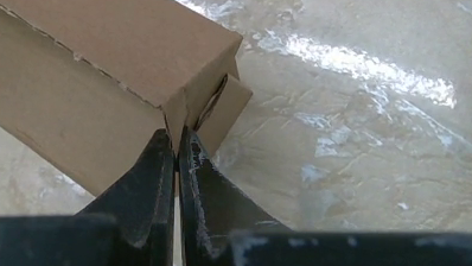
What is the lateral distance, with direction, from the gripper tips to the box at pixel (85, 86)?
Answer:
Left by 3.2 centimetres
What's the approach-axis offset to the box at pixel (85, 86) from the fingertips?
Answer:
2.2 centimetres
